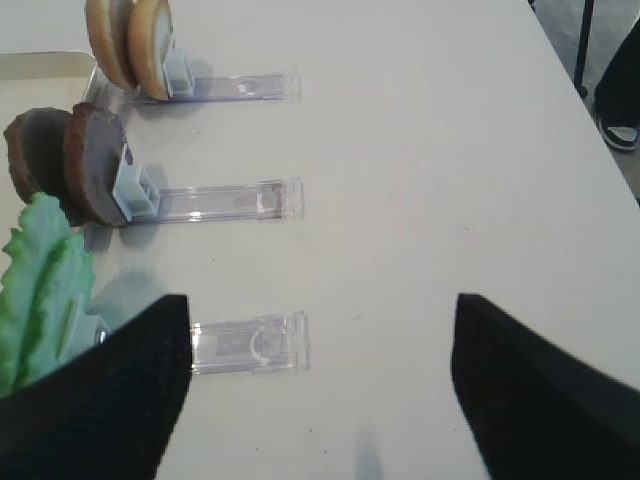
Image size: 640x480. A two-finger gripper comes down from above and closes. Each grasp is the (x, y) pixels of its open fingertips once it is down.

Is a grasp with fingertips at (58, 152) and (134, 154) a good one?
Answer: Yes

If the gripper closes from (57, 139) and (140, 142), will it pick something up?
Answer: Yes

